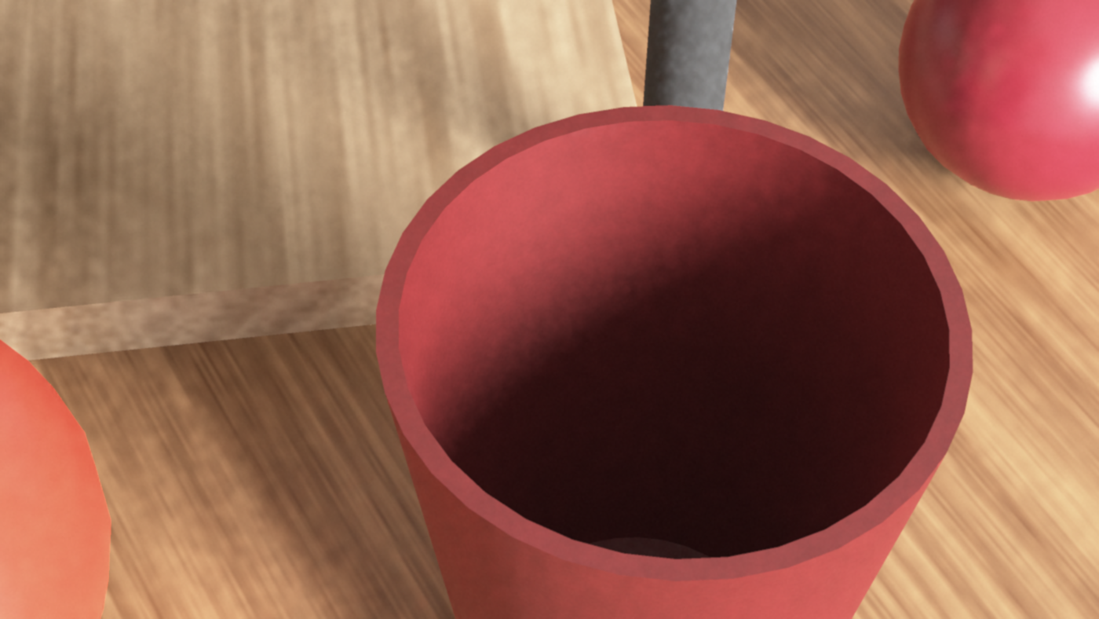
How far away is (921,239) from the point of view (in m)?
0.255

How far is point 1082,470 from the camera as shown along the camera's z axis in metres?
0.351

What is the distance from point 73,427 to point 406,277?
0.250 ft

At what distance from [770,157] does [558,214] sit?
33mm

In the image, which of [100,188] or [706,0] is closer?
[706,0]

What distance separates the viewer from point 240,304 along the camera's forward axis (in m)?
0.360

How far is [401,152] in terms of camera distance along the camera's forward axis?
1.241ft

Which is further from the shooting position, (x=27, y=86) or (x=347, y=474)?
(x=27, y=86)

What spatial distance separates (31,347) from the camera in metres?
0.361

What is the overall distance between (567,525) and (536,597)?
0.091m

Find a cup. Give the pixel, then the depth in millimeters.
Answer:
(669, 370), 305 millimeters

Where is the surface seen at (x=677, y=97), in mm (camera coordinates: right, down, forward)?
(22, -37, 322)

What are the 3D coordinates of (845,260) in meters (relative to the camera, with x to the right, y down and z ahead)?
(0.043, -0.007, 0.270)

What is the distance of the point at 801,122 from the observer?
40.6 cm

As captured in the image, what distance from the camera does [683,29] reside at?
1.015 feet

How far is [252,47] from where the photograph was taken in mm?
397

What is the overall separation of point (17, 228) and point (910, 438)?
0.628 feet
